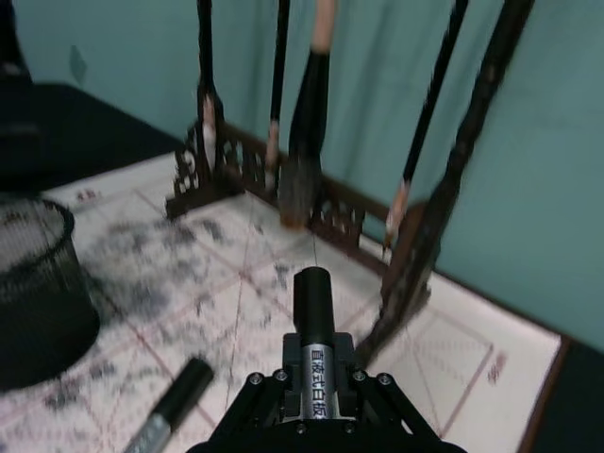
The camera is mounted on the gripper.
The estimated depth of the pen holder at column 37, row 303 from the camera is 211 mm.
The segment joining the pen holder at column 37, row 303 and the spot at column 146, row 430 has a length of 96 mm.
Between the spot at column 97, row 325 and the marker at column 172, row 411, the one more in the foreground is the marker at column 172, row 411.
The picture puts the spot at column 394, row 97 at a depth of 349 mm.
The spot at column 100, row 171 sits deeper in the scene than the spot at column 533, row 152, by 168 mm.
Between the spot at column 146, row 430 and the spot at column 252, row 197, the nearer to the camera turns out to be the spot at column 146, row 430.
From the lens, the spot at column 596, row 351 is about 302 mm away.
